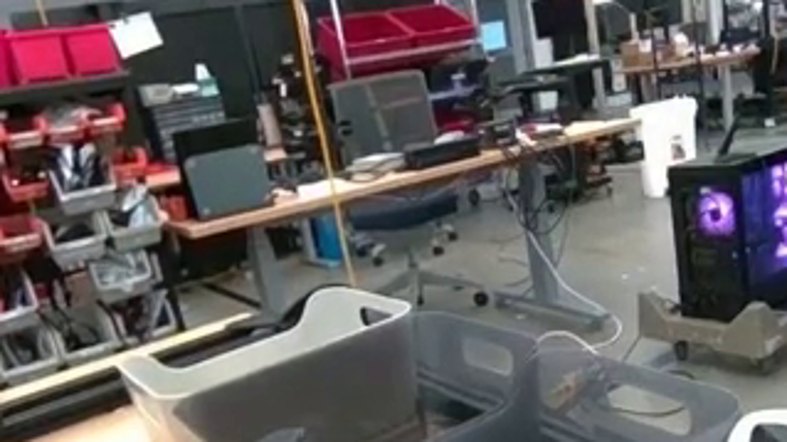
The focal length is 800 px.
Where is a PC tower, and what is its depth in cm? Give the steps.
Pixel: (748, 201)
Edges: (744, 153), (759, 301)
Span in the image = √((759 - 744)² + (301 - 153)²) = 149 px
Physical span ≈ 42.1 cm
Depth = focal length × physical span / span in the image = 800 × 42.1 / 149 = 226.0 cm
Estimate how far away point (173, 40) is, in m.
3.597
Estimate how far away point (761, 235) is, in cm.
227.7
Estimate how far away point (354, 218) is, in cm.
249.4
